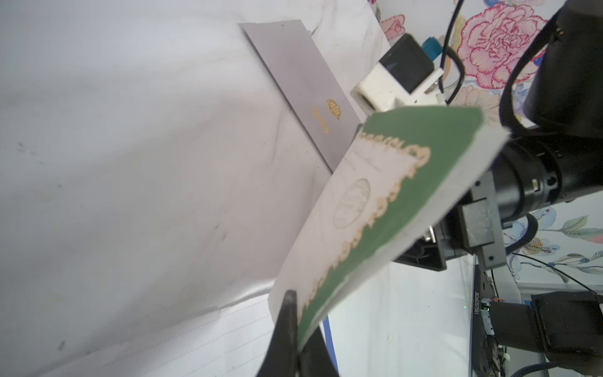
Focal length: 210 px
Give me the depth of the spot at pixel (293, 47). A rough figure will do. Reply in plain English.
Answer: About 0.24 metres from the camera.
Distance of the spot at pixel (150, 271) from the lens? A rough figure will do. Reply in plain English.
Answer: Depth: 0.11 metres.
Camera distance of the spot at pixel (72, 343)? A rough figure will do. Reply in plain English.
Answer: Somewhere near 0.09 metres.
